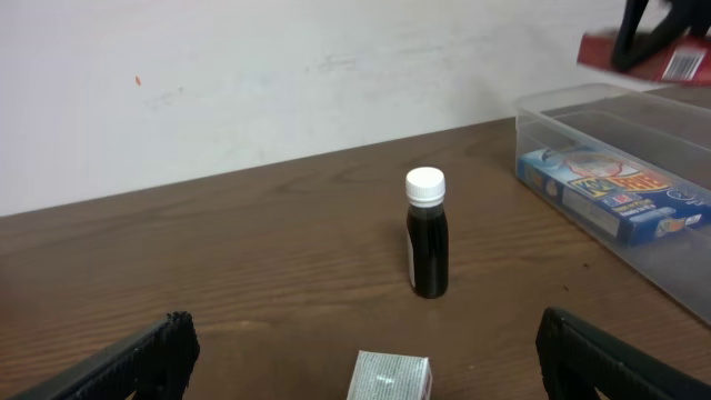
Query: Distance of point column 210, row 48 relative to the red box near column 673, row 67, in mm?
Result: 524
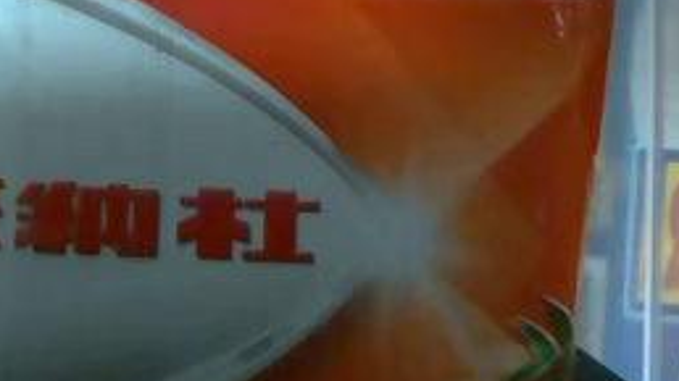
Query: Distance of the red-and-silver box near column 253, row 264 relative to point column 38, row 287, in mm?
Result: 19
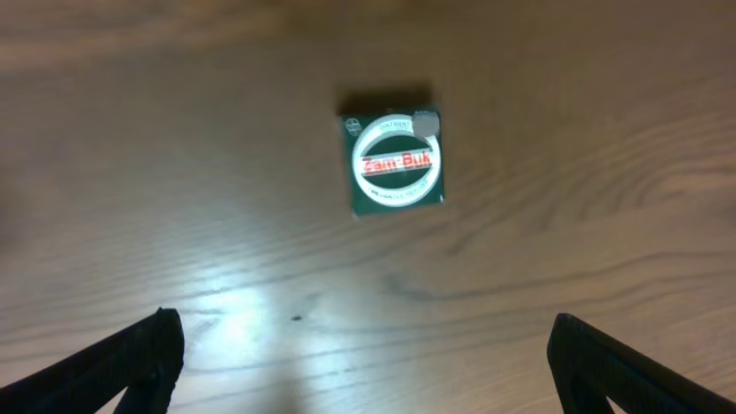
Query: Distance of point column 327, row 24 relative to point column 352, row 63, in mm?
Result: 27
